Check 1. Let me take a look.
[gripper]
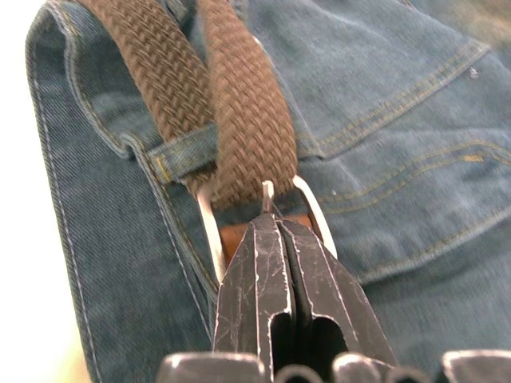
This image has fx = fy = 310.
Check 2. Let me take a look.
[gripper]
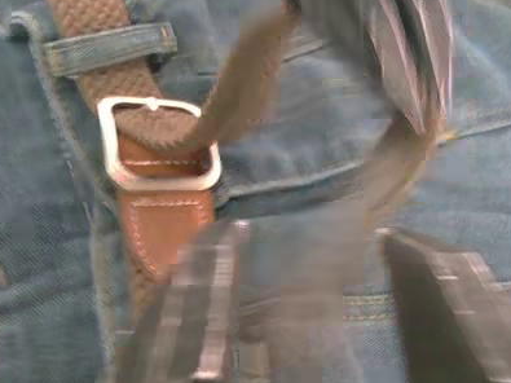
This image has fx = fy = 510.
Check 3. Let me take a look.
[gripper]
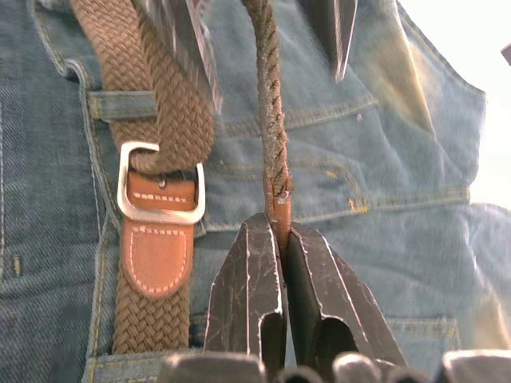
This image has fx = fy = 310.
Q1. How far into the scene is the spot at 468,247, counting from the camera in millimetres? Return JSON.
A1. {"estimate_mm": 242}

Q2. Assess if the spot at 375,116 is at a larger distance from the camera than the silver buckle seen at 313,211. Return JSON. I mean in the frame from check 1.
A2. {"estimate": true}

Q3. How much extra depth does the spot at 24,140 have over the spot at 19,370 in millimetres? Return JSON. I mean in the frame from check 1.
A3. {"estimate_mm": 34}

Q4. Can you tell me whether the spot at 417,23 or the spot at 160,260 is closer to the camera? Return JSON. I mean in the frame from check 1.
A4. {"estimate": "spot at 160,260"}

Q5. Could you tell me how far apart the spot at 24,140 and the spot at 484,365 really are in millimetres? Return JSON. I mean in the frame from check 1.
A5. {"estimate_mm": 168}

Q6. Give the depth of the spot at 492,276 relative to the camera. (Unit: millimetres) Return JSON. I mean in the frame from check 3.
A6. {"estimate_mm": 259}

